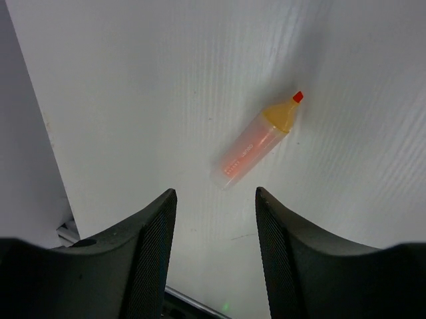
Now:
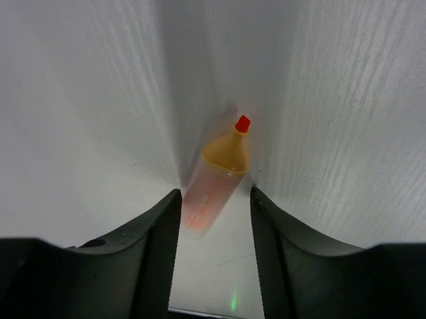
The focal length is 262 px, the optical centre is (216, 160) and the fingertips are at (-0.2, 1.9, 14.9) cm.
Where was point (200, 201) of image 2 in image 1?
[244, 149]
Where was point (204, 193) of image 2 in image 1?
[250, 142]
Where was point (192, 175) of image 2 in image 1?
[247, 125]
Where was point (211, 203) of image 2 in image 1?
[252, 154]
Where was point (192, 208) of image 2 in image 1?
[235, 155]
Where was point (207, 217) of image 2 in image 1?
[243, 167]
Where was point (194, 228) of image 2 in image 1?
[228, 175]
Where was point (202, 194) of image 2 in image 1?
[248, 143]
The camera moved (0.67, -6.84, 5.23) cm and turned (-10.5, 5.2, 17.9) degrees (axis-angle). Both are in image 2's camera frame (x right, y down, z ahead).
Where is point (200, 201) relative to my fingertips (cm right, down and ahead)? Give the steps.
Match in image 1: (244, 149)
Lens distortion: small
Corrected for the turn = (244, 149) rotated by (10.5, -5.2, -17.9) degrees = (208, 96)
Disparity in y = 96 - 201 = -105 px
Pixels from centre = 96 - 160 = -64 px
Depth = (focal length * move down - pixels from centre * move ahead) / disparity = (262 * (-6.84) - (-64) * 5.23) / (-105) = (-1792.08 - (-334.72)) / (-105) = -1457.36 / (-105) = 13.9 cm
Right of the camera = (x - centre x) * depth / focal length = (200 - 216) * 13.9 / 262 = -0.8 cm
Down from the camera = (y - centre y) * depth / focal length = (201 - 160) * 13.9 / 262 = 2.2 cm
Offset = (right, down, depth) - fingertips = (-0.8, 2.2, 13.9) - (-0.2, 1.9, 14.9) = (-0.6, 0.3, -1.0) cm
Between the fingers? yes
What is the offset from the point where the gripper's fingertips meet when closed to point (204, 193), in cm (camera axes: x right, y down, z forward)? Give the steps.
Match in image 1: (250, 142)
Lens distortion: small
Corrected for the turn = (250, 142) rotated by (10.5, -5.2, -17.9) degrees = (212, 87)
Disparity in y = 87 - 193 = -106 px
Pixels from centre = 87 - 160 = -73 px
Depth = (focal length * move down - pixels from centre * move ahead) / disparity = (262 * (-6.84) - (-73) * 5.23) / (-106) = (-1792.08 - (-381.79)) / (-106) = -1410.29 / (-106) = 13.3 cm
Right of the camera = (x - centre x) * depth / focal length = (204 - 216) * 13.3 / 262 = -0.6 cm
Down from the camera = (y - centre y) * depth / focal length = (193 - 160) * 13.3 / 262 = 1.7 cm
Offset = (right, down, depth) - fingertips = (-0.6, 1.7, 13.3) - (-0.2, 1.9, 14.9) = (-0.4, -0.2, -1.6) cm
Between the fingers? maybe
